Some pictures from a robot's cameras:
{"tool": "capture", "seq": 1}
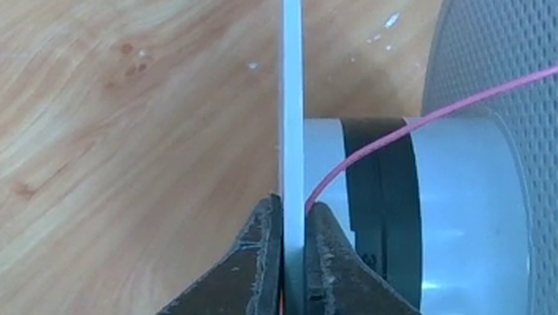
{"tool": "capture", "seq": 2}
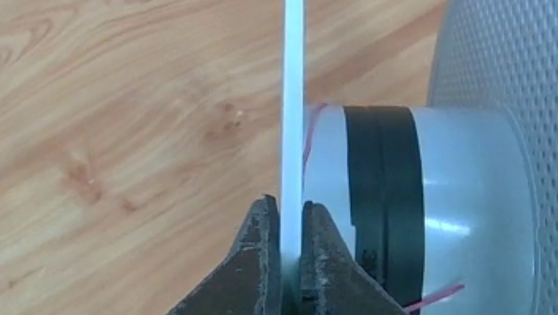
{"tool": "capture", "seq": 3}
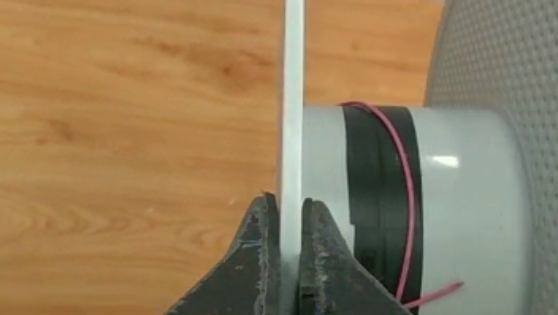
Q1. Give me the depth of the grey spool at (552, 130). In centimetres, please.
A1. 15.8 cm

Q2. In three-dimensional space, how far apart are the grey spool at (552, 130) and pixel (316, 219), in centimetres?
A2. 6.6 cm

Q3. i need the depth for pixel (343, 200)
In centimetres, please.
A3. 17.1 cm

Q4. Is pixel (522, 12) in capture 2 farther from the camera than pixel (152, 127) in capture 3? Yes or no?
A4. No

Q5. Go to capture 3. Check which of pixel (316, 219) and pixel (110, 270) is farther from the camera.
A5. Pixel (110, 270)

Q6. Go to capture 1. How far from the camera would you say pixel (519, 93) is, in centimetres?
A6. 17.5 cm

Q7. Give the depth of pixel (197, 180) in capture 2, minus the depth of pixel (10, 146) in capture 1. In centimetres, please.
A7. 7.3 cm

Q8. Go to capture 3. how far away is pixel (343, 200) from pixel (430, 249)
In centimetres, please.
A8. 2.4 cm

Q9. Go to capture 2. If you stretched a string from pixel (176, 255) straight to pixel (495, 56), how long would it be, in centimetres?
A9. 22.8 cm

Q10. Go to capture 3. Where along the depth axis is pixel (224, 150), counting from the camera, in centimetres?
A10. 57.5 cm

